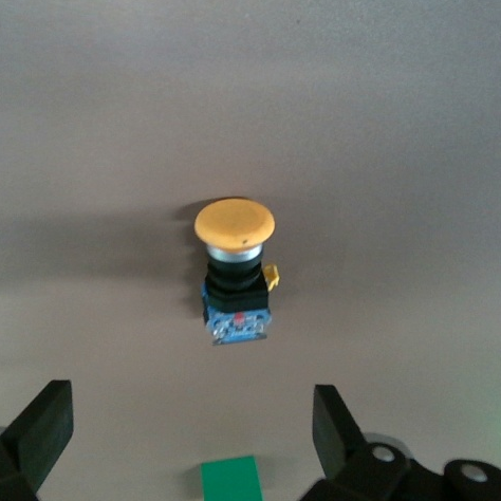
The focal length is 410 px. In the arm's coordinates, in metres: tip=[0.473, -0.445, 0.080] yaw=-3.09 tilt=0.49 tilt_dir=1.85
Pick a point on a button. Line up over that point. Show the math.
Button: pixel (236, 271)
Where the gripper would land: (181, 278)
Gap right in the picture: about 0.027 m
Gap up in the picture: about 0.024 m
Picture right, in the arm's axes = (cos(yaw), sin(yaw)) = (cos(-3.09), sin(-3.09)) = (-0.999, -0.052)
Picture up, in the arm's axes = (-sin(yaw), cos(yaw)) = (0.052, -0.999)
Move = gap right * picture right + gap up * picture up = 0.027 * (-0.999, -0.052) + 0.024 * (0.052, -0.999) = (-0.026, -0.025) m
Goal = tip + move = (0.473, -0.445) + (-0.026, -0.025) = (0.447, -0.470) m
Distance to move = sqrt((-0.026)^2 + (-0.025)^2) = 0.036 m
Lined up before the move (within 0.02 m)? 0.036 >= 0.02, so no
